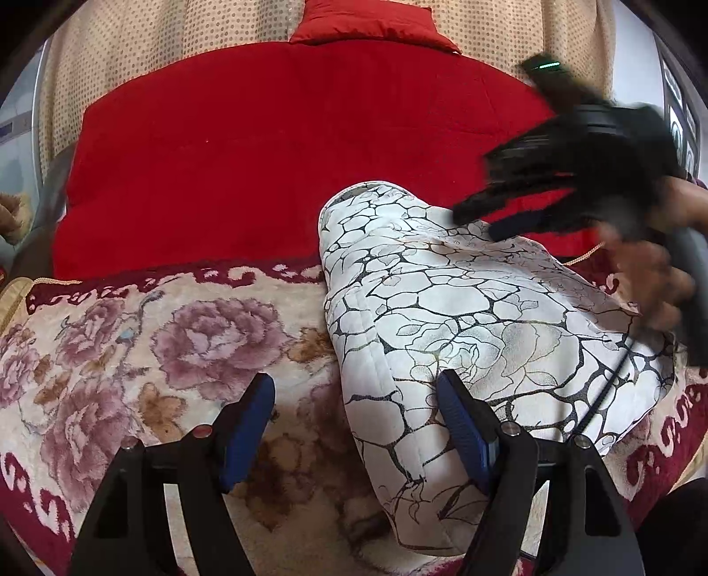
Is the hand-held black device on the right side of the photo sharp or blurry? It is blurry, as if it was moving when the photo was taken.
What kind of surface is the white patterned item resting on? It is resting on a seat or bed-like surface covered with a floral blanket.
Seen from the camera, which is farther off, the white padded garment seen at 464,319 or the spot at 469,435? the white padded garment seen at 464,319
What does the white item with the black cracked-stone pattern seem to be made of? Fabric
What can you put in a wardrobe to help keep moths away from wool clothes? Cedar blocks or lavender sachets
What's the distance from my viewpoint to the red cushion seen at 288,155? 15.7 inches
